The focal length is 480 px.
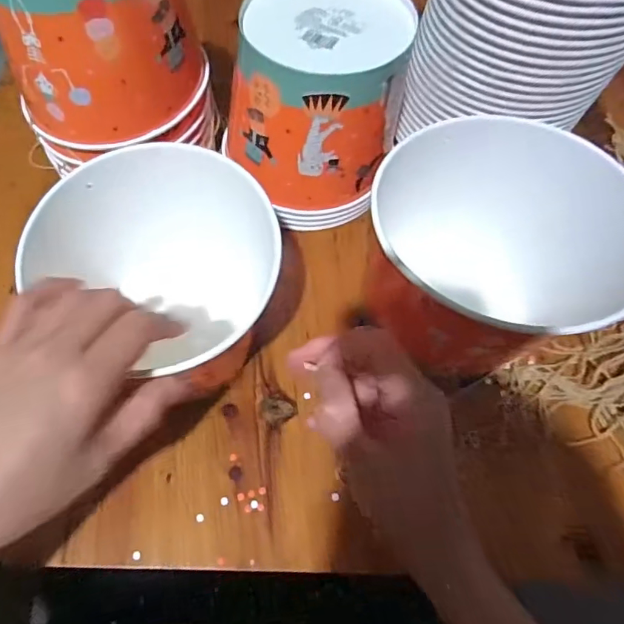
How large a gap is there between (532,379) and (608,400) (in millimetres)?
52

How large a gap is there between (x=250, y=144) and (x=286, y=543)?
30.8 centimetres

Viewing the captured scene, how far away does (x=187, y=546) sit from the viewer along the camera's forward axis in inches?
13.15

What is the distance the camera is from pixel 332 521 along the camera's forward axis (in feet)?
1.17

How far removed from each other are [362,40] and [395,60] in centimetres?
3.4

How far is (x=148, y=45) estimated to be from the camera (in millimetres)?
314

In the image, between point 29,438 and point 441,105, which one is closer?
point 29,438

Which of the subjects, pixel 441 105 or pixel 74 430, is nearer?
pixel 74 430

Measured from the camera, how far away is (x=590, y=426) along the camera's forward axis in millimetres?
408

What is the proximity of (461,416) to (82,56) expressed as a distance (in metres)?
0.39

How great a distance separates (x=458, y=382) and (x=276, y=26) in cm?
30.9

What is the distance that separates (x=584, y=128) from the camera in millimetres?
555

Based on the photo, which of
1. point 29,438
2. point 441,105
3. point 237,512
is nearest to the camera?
point 29,438

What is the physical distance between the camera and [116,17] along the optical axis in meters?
0.28

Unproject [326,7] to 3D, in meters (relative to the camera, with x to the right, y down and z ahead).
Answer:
(0.008, -0.241, 0.368)

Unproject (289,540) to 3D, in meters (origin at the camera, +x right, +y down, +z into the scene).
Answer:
(-0.021, 0.158, 0.347)

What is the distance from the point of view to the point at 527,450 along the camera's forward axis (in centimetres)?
40.1

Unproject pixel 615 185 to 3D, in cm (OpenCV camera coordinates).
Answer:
(18.6, -8.3, 34.2)

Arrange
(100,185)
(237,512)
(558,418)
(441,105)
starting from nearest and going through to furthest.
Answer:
(100,185)
(237,512)
(558,418)
(441,105)

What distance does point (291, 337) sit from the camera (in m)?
0.41

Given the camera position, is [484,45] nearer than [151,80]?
No

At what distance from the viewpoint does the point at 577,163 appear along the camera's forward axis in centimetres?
35.7

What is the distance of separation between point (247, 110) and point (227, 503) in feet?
0.99
